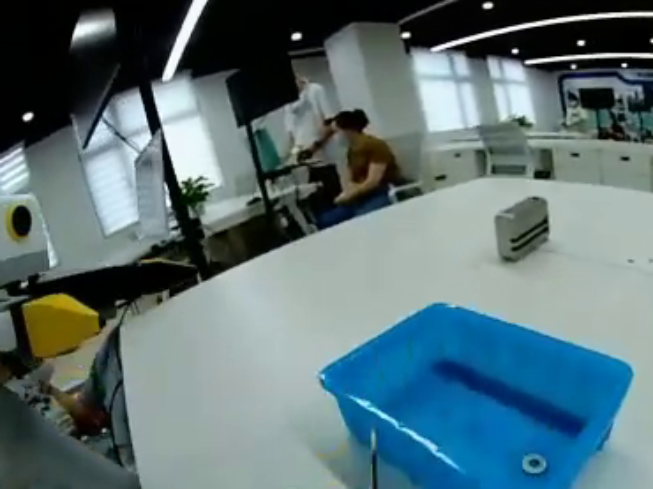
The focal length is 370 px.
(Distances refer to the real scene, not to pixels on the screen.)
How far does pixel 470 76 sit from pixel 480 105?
501 mm

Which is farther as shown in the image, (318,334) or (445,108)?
(445,108)

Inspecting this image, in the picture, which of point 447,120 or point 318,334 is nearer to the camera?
point 318,334

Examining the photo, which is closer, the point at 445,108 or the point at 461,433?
the point at 461,433

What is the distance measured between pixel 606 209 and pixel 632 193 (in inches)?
8.63

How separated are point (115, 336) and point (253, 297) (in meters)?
0.462

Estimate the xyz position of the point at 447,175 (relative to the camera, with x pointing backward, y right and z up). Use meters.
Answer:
(-3.270, 1.070, 0.665)

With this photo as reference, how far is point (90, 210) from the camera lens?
11.878ft

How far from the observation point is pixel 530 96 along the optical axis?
19.240ft

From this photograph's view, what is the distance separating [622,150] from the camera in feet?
5.838

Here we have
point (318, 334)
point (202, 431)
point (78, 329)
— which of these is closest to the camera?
point (78, 329)

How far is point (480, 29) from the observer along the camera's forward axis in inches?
165.90

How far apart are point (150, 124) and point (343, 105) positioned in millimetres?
3441

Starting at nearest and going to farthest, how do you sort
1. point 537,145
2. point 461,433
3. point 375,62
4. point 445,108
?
point 461,433
point 537,145
point 375,62
point 445,108

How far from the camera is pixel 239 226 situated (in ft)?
9.041

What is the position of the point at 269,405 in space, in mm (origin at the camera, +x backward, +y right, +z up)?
(-302, -53, -137)

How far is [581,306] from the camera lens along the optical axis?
31.3 cm

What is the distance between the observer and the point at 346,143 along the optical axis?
246.3cm

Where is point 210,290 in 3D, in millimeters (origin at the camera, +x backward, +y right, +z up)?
(-710, -228, -82)

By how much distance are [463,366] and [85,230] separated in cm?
437.7

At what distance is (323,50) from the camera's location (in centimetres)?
445.9

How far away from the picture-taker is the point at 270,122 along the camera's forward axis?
13.381ft

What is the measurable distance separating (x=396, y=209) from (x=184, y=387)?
71.8 centimetres
